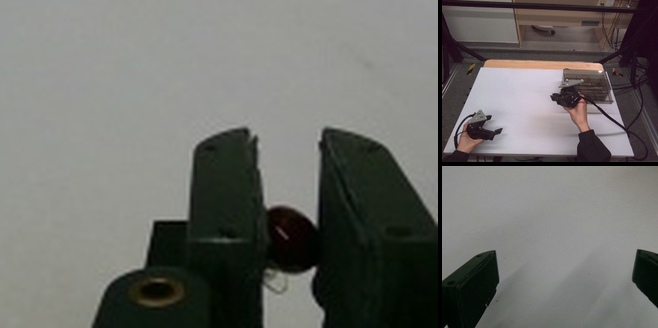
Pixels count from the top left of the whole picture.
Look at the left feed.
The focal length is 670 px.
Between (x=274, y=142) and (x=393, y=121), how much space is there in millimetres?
50

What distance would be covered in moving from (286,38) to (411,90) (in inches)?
2.45

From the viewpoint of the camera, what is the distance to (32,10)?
0.333 m

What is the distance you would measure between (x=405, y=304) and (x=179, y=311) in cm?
2.6

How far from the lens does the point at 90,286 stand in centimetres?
25.1

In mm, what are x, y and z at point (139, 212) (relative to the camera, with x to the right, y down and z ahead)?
(-31, 19, 265)

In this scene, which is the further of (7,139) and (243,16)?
(243,16)

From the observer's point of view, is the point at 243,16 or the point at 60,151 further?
the point at 243,16

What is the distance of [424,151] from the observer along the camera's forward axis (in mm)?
266

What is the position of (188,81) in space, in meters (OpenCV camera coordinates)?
(-0.013, -0.037, 0.298)

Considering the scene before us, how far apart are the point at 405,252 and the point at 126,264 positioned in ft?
0.624

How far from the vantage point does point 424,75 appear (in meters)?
0.286

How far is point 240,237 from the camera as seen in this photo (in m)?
0.077

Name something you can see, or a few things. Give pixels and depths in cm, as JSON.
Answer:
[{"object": "dark-red bead", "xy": [286, 231], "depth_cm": 9.1}]

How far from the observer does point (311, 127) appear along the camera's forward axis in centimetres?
27.8

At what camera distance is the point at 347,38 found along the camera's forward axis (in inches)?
11.87

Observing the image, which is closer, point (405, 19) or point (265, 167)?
point (265, 167)

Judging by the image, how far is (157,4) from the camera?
1.070 feet
